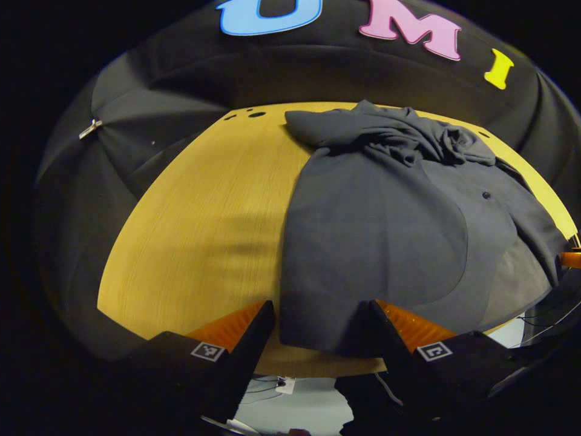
**Question:** Report the depth value at the yellow bench at x=193, y=230. (in centimetres) Digits only.
**Answer:** 22.4

**Question:** I want to know how far pixel x=333, y=117 is from the camera. (in centimetres) Digits only.
**Answer:** 29.6

**Question:** What's the depth to pixel x=371, y=93, in centimetres? Digits only.
**Answer:** 48.9

**Question:** Is pixel x=311, y=119 more in the foreground than pixel x=316, y=183? Return a boolean.
**Answer:** False

**Question:** Does pixel x=347, y=149 fall at a range of less than 38 cm from the camera? Return a boolean.
**Answer:** True

